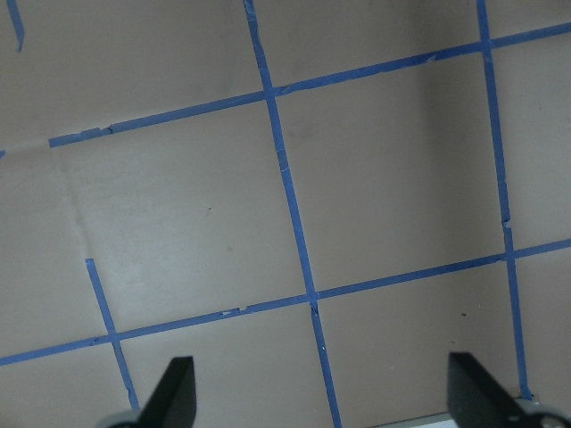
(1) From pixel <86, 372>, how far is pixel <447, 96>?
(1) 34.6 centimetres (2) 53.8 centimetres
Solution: (2) 53.8 centimetres
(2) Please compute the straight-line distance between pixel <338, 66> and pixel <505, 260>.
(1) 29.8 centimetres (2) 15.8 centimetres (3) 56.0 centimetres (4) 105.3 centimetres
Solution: (1) 29.8 centimetres
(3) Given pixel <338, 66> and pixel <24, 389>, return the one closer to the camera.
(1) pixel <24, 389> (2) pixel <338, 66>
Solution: (2) pixel <338, 66>
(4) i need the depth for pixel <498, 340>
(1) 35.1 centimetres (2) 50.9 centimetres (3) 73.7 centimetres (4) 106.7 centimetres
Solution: (2) 50.9 centimetres
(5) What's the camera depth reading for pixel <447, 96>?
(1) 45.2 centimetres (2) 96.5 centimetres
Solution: (1) 45.2 centimetres
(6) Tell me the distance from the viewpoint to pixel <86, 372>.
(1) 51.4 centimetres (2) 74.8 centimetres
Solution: (1) 51.4 centimetres
